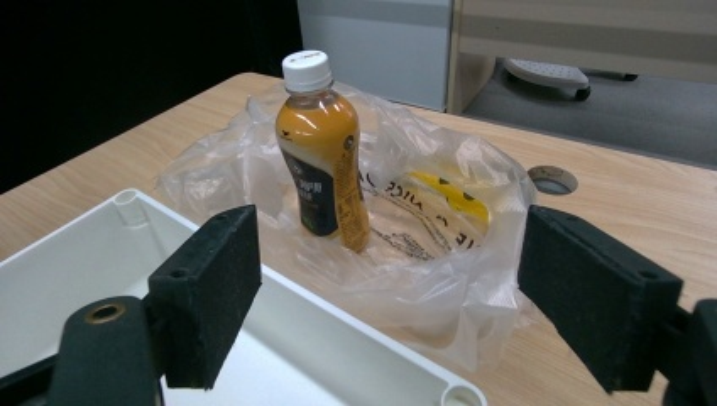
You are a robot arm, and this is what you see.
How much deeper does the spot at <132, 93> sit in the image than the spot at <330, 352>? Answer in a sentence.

The depth of the spot at <132, 93> exceeds that of the spot at <330, 352> by 1.044 meters.

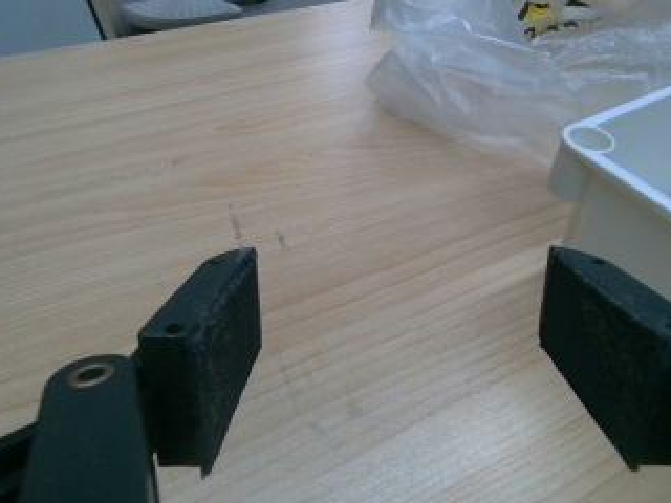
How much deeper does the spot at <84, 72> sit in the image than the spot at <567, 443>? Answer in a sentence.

The depth of the spot at <84, 72> exceeds that of the spot at <567, 443> by 0.207 meters.

